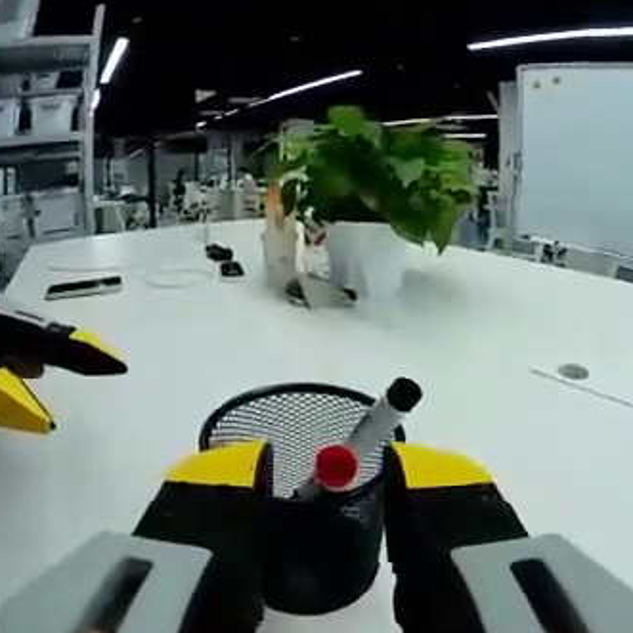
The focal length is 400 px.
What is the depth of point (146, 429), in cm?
31.4
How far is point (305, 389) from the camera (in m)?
0.21
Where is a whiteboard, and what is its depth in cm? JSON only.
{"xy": [624, 142], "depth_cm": 93.2}
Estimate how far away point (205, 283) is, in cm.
79.7
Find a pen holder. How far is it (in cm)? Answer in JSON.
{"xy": [318, 551], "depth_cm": 13.4}
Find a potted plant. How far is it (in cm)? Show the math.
Position in the image: (383, 188)
Edge pixels: (330, 109), (421, 243)
Span in pixels = sqrt((421 - 330)**2 + (243 - 109)**2) = 162 px
Real span ~ 27.7 cm
Distance = focal length * real span / span in pixels = 400 * 27.7 / 162 = 68.4 cm
